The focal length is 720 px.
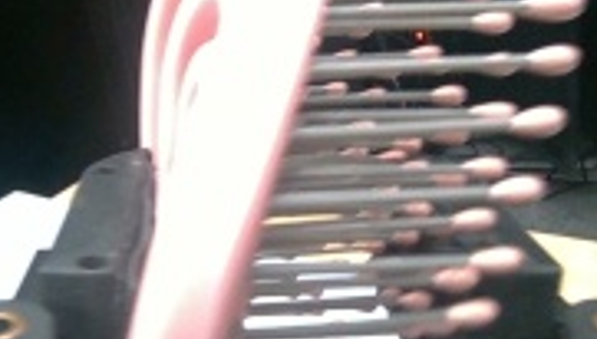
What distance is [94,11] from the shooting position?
1365 millimetres

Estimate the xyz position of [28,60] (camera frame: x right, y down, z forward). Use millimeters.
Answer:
(-529, -213, 1346)

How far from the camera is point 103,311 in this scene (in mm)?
73

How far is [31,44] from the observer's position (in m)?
1.345

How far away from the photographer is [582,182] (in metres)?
1.780

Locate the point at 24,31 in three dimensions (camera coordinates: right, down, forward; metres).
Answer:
(-0.530, -0.268, 1.330)

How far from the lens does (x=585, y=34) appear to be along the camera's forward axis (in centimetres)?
161.5

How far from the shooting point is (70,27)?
1.414 meters

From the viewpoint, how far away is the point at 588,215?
1.678 m

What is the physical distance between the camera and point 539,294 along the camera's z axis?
0.078m

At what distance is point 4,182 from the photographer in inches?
53.22

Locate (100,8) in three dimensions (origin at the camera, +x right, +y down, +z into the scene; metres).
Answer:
(-0.383, -0.312, 1.347)
